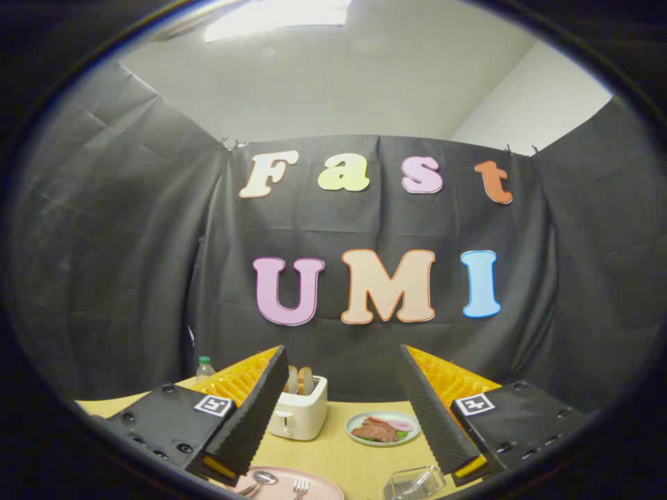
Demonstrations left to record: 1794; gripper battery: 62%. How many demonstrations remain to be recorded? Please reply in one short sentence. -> There are 1794 demonstrations left to record.
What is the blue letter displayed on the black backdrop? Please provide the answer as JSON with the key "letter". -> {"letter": "I"}
camera to the cream toaster at 297,413 distance pls
In m, please. A rough figure will do. -> 0.36 meters
Judging by depth only, is the point at 300,92 nearer to the viewer than the bottle at 204,369? -> No
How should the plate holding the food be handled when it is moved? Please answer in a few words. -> Keep it level to avoid spills.
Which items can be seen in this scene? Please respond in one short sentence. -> The scene contains a toaster with bread, a plate of food, a pink plate with cutlery, a clear container, a bottle, and colourful letters on a black backdrop.
